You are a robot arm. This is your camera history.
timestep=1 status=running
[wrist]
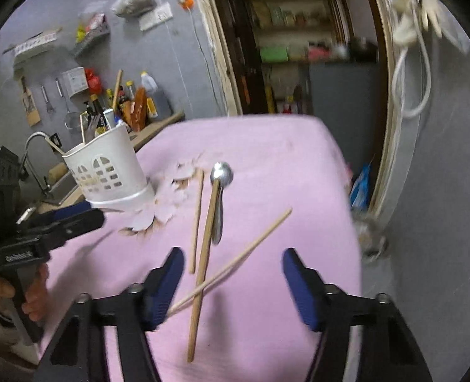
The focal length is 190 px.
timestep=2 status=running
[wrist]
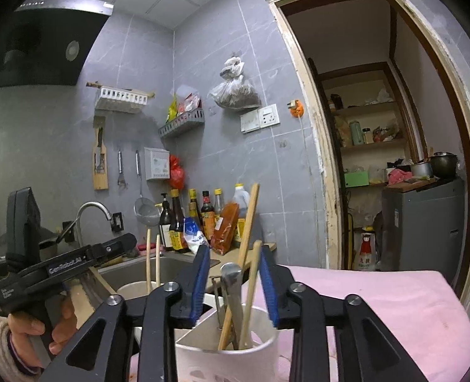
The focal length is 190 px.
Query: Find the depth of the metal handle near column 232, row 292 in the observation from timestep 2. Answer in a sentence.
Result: It's about 14.9 cm away.
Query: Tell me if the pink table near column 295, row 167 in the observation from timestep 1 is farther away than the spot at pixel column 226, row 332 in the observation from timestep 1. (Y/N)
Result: Y
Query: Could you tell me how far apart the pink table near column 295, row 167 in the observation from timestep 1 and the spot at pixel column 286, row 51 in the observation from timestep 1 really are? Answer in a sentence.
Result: That's roughly 171.4 cm.
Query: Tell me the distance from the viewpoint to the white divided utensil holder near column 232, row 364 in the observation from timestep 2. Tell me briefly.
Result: 8.6 cm, roughly.
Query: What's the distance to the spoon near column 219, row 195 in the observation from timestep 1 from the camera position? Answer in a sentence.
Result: That's 25.4 cm.
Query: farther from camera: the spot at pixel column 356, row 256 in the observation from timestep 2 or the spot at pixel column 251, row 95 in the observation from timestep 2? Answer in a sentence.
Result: That would be the spot at pixel column 356, row 256 in the observation from timestep 2.
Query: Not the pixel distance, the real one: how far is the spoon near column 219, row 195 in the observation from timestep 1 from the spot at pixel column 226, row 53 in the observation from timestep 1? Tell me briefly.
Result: 67.9 cm or so.
